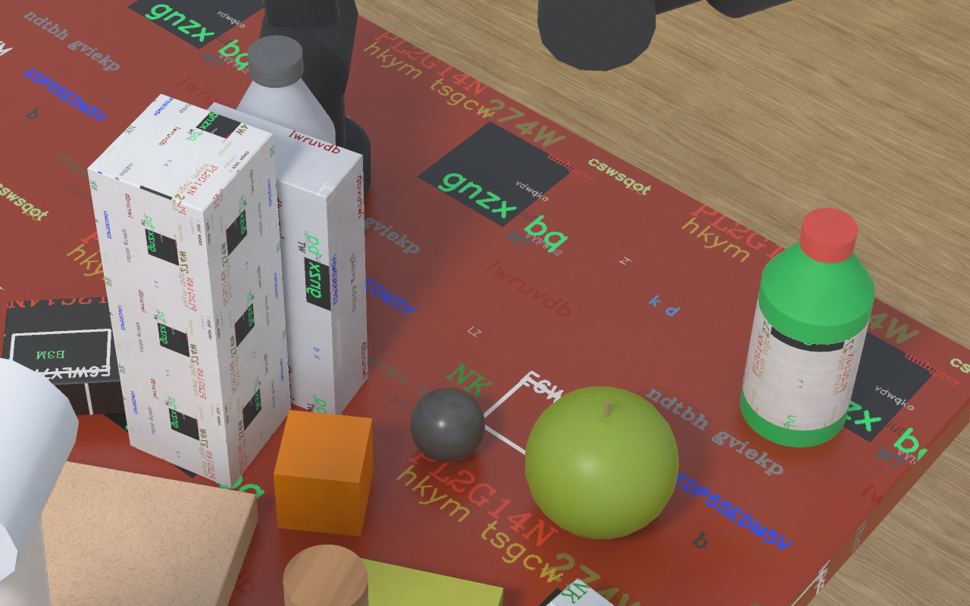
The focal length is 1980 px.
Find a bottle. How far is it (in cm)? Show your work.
Pixel: (808, 334)
Edge pixels: (754, 314), (864, 339)
Apparent size = sqrt((864 - 754)^2 + (339 - 314)^2) = 113 px
True size: about 6.2 cm
Depth = focal length * true size / apparent size = 1980 * 6.2 / 113 = 108.6 cm
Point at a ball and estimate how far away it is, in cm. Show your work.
Pixel: (447, 424)
Edge pixels: (447, 387), (447, 462)
Apparent size = 462 - 387 = 75 px
True size: about 4.2 cm
Depth = focal length * true size / apparent size = 1980 * 4.2 / 75 = 110.9 cm
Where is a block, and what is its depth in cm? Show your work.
Pixel: (323, 473)
Edge pixels: (317, 531), (329, 414)
Apparent size = sqrt((329 - 317)^2 + (531 - 414)^2) = 118 px
True size: about 6.5 cm
Depth = focal length * true size / apparent size = 1980 * 6.5 / 118 = 109.1 cm
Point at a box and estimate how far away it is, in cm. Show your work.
Pixel: (195, 285)
Edge pixels: (108, 296), (281, 285)
Apparent size = sqrt((281 - 108)^2 + (296 - 285)^2) = 173 px
True size: about 9.4 cm
Depth = focal length * true size / apparent size = 1980 * 9.4 / 173 = 107.6 cm
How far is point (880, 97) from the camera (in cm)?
279.3
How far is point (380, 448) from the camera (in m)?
1.136
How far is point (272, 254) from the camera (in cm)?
105.4
